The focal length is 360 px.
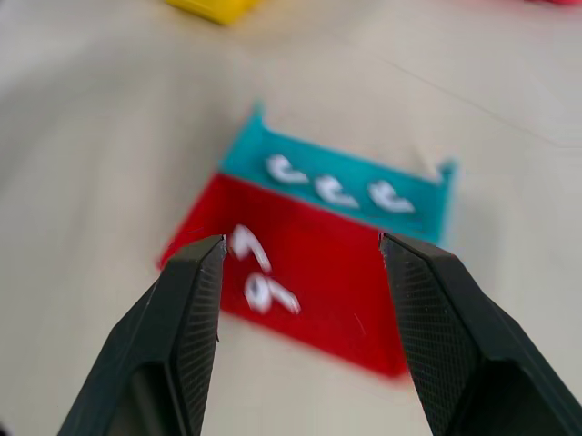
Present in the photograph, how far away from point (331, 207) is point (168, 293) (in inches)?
7.58

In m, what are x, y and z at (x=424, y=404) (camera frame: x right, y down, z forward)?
(0.030, 0.040, 0.076)

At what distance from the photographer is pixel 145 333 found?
0.202ft

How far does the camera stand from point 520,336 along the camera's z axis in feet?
0.198

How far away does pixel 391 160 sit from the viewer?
0.290m

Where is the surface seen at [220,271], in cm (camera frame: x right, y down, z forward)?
(-1.7, 1.4, 9.4)

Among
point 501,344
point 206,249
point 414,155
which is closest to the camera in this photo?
point 501,344

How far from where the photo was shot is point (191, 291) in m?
0.069

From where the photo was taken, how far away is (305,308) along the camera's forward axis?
20.8 centimetres

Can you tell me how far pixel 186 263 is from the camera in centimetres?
7.6

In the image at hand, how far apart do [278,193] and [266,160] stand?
39 millimetres

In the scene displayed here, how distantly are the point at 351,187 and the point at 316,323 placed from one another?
10.7 centimetres

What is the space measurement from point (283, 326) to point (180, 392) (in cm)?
14.8

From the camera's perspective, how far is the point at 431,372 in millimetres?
71

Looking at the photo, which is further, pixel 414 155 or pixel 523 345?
pixel 414 155

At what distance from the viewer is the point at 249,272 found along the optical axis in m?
0.217

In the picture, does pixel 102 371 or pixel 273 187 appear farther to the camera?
pixel 273 187

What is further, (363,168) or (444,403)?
(363,168)

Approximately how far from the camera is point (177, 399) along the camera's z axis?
6.1 centimetres

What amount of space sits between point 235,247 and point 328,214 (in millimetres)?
65

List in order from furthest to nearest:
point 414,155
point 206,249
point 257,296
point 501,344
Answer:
point 414,155 > point 257,296 > point 206,249 > point 501,344

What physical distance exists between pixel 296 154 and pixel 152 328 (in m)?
0.228

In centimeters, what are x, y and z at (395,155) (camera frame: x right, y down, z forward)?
(8.9, -5.0, 29.2)
